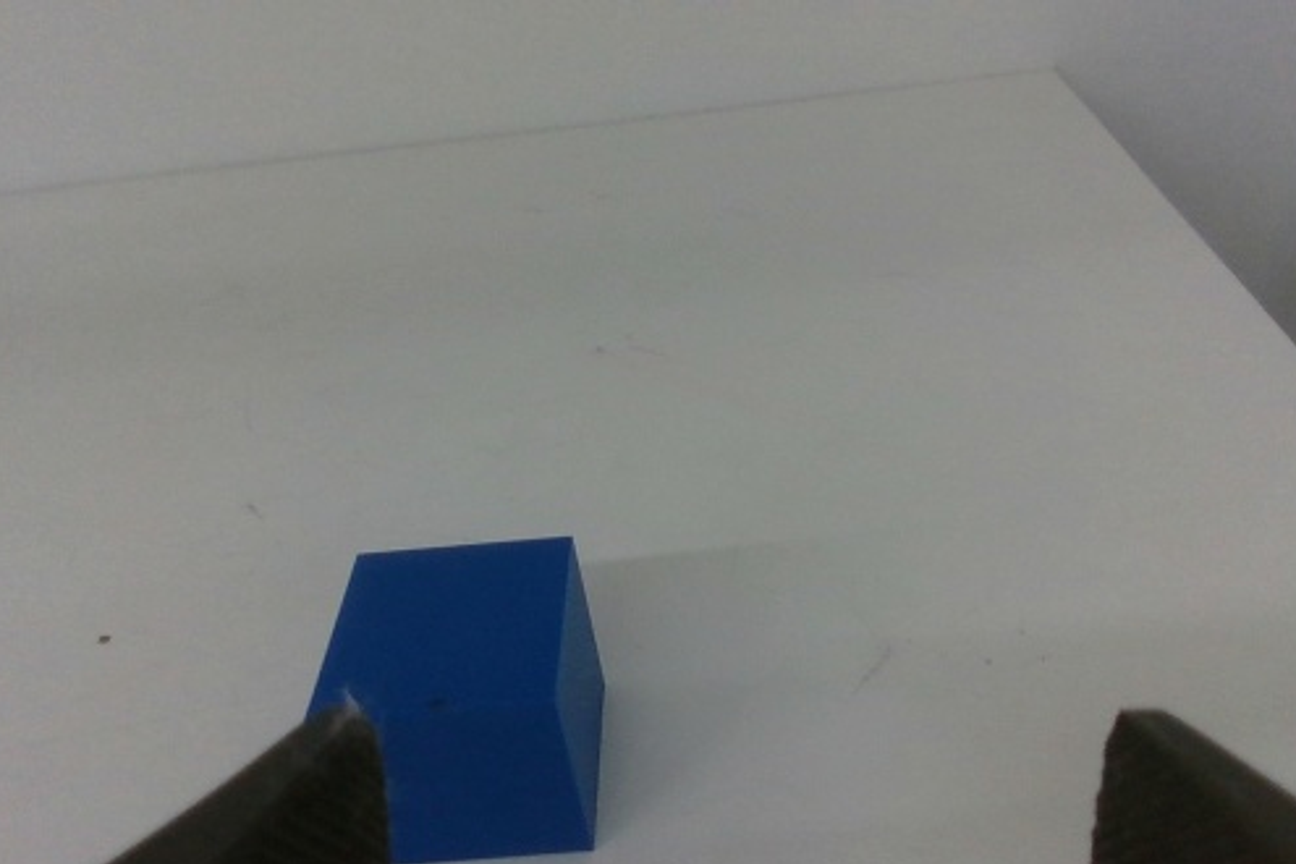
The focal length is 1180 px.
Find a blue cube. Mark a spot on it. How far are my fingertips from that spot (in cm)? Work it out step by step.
Where the fingertips would meet: pixel (746, 784), depth ≈ 11.9 cm
Blue cube: pixel (464, 695), depth ≈ 24.1 cm
Ahead = object depth − fingertip depth = 24.1 − 11.9 = 12.2 cm
Right of the fingertips ≈ -5.0 cm
Down from the fingertips ≈ 1.4 cm
Straight-line distance = √(ahead² + right² + down²) = √(12.2² + (-5.0)² + 1.4²) = 13.3 cm
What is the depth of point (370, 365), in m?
0.446
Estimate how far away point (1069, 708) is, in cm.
28.7
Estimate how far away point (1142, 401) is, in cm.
38.1
